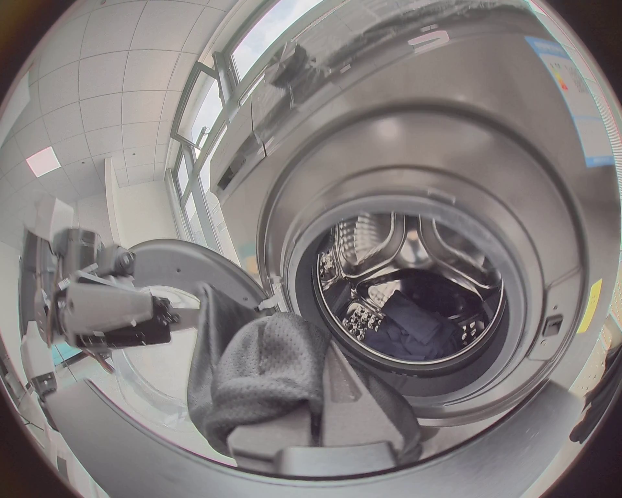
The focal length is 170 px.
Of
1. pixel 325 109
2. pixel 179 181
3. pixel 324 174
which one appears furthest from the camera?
pixel 179 181

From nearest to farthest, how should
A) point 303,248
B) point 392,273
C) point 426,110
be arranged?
point 426,110
point 303,248
point 392,273

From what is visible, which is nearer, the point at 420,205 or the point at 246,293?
the point at 420,205

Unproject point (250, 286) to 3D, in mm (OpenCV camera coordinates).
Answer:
(-107, 66, 283)

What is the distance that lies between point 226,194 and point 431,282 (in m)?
0.528

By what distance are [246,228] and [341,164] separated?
20.8 cm

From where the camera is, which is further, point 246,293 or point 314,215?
point 246,293

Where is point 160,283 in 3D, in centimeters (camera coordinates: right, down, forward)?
(-26.9, 6.2, 23.4)

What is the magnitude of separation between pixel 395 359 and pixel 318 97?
0.423 m

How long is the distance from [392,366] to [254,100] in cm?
50.2

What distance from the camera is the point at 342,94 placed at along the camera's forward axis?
0.383ft

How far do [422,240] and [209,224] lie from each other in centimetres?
275.9

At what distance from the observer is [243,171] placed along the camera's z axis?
242mm

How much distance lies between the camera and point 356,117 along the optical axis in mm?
123

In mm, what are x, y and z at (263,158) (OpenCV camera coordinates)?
(-64, -121, 204)

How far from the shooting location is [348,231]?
0.507 m

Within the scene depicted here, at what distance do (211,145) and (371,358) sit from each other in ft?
8.083

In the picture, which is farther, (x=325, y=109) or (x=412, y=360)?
(x=412, y=360)

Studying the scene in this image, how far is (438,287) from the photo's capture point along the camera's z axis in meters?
0.374

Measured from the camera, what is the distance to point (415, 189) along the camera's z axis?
0.119 meters

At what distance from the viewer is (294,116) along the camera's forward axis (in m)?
0.153

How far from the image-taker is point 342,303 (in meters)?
0.497

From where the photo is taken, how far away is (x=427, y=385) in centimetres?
19.1
